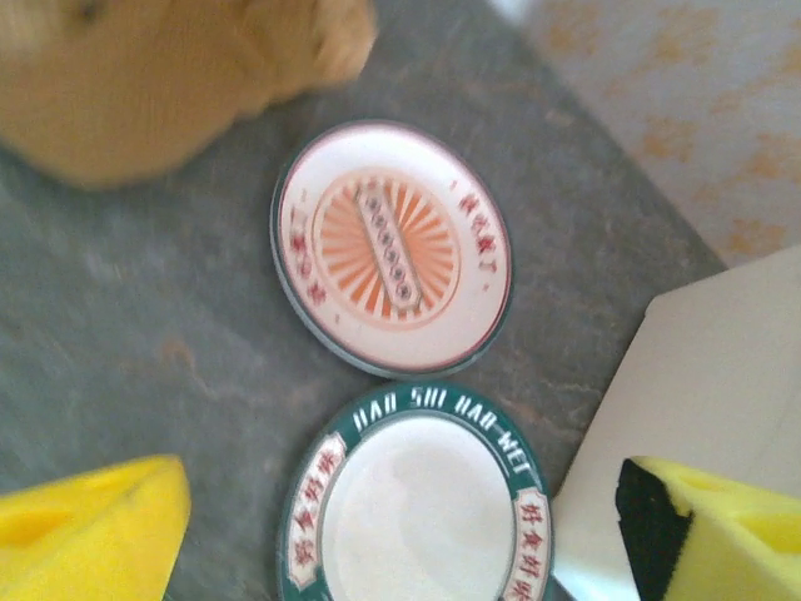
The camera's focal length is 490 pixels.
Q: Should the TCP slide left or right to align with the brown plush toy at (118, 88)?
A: Left.
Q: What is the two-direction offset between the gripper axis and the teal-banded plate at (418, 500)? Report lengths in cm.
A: Right: 1.1 cm; down: 16.8 cm.
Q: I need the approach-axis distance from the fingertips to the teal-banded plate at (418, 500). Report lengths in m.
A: 0.148 m.
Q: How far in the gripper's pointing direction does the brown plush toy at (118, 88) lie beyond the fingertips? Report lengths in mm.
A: 159 mm.
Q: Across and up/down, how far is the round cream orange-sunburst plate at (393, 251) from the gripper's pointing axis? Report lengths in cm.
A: Left: 0.6 cm; down: 4.4 cm.
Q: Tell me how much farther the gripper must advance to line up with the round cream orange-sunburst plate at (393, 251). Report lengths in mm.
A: 249 mm.
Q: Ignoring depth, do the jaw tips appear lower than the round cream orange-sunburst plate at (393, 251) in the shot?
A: Yes.
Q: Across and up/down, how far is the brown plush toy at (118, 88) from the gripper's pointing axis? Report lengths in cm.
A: Left: 12.3 cm; up: 6.3 cm.
